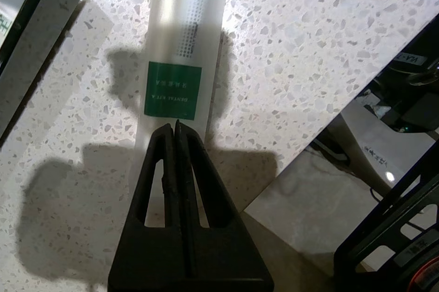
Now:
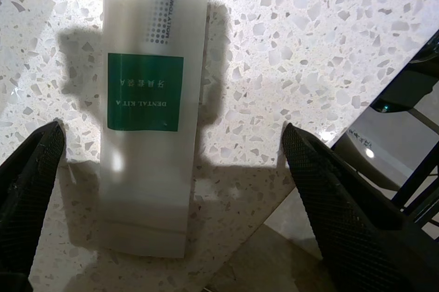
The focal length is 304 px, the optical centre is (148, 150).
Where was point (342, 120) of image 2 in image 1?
[319, 121]
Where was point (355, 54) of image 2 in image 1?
[329, 72]
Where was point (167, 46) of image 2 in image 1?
[191, 59]
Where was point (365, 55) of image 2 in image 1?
[337, 74]
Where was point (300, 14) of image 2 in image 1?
[289, 41]
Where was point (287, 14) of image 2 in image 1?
[279, 40]
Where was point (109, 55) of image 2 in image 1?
[150, 62]
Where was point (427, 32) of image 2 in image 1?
[383, 60]
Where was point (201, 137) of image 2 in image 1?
[211, 127]
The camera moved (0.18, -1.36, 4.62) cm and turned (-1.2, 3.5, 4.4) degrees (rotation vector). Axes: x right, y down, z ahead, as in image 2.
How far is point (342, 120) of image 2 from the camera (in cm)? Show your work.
Match in image 1: (319, 121)
Lens distortion: small
Without the rotation = (319, 121) rotated by (1.2, -3.5, -4.4) degrees = (293, 104)
Shift in x = 293 - 342 = -49 px
Pixels from centre = 293 - 148 = 145 px
Depth = (focal length * move right - pixels from centre * move ahead) / shift = (304 * 0.18 - 145 * 4.62) / (-49) = (54.72 - 669.9) / (-49) = -615.18 / (-49) = 12.6 cm
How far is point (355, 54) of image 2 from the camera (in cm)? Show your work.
Match in image 1: (329, 72)
Lens distortion: small
Without the rotation = (329, 72) rotated by (1.2, -3.5, -4.4) degrees = (299, 55)
Shift in x = 299 - 355 = -56 px
Pixels from centre = 299 - 148 = 151 px
Depth = (focal length * move right - pixels from centre * move ahead) / shift = (304 * 0.18 - 151 * 4.62) / (-56) = (54.72 - 697.62) / (-56) = -642.9 / (-56) = 11.5 cm
